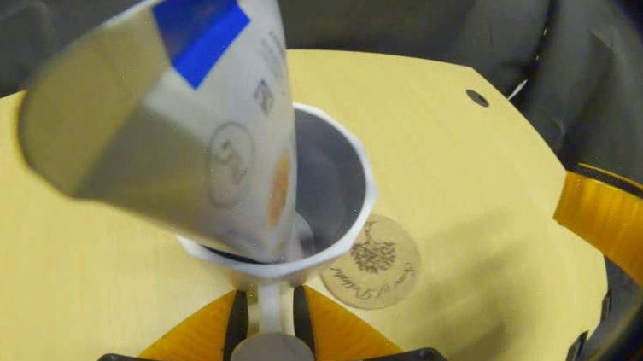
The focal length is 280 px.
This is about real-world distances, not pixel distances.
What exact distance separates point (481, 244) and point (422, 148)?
0.468 feet

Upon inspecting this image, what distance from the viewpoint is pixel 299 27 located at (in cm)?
45.1

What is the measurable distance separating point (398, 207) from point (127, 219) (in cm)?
24.2

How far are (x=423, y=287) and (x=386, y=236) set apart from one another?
0.202ft

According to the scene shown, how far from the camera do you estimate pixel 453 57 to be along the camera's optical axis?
21.61 inches

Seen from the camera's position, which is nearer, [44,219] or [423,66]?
[44,219]

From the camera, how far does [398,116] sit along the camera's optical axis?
339mm

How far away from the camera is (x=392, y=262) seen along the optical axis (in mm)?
217

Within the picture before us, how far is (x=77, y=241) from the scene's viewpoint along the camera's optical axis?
0.516ft

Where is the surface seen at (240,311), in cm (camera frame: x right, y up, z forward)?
(-3.5, -7.0, 11.1)

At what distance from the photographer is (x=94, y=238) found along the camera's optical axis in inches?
6.48

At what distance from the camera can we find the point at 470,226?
0.256m

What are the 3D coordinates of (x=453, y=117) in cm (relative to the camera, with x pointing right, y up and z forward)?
(20.3, 10.3, 37.0)

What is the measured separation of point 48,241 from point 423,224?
351 millimetres

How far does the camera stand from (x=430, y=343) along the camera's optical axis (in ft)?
0.581

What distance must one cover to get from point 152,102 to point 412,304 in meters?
0.232

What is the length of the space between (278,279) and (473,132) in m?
0.378

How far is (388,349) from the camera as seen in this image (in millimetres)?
82

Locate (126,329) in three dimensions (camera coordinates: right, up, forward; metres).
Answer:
(-0.131, -0.127, 0.131)

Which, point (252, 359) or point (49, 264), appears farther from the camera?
point (49, 264)

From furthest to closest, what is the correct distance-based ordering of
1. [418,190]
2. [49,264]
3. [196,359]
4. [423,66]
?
[423,66], [418,190], [49,264], [196,359]

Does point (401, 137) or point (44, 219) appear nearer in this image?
point (44, 219)

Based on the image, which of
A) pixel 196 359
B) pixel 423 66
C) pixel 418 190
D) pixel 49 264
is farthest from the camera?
pixel 423 66
